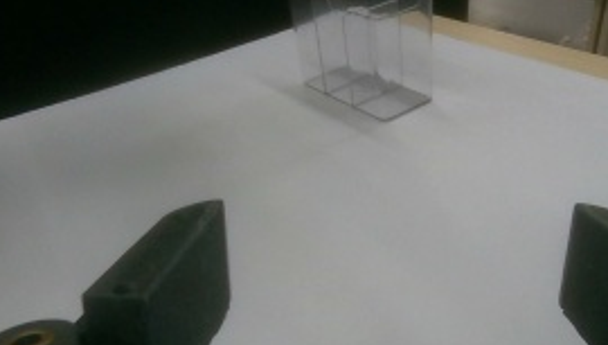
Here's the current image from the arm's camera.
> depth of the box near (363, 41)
Estimated at 38.9 centimeters.
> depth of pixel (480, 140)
Estimated at 36.5 centimeters.
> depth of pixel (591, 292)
Estimated at 8.5 centimeters.
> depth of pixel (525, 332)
Estimated at 22.1 centimeters.
